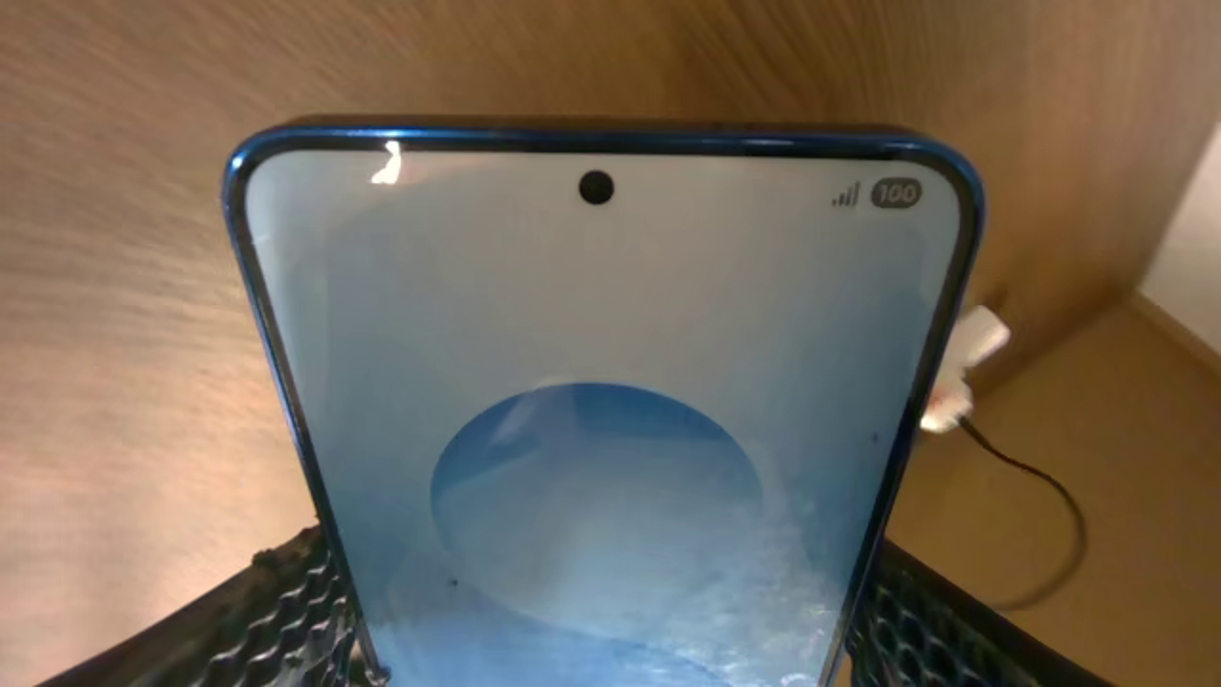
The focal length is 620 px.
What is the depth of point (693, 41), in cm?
18.6
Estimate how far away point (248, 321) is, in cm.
19.1
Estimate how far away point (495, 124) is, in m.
0.061
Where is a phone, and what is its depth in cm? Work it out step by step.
Location: (603, 325)
Edges: (282, 401), (918, 414)
Span in the image = √((918 − 282)² + (414 − 401)²) = 636 px
Physical span ≈ 7.6 cm
Distance from the camera = focal length × physical span / span in the image = 620 × 7.6 / 636 = 7.4 cm
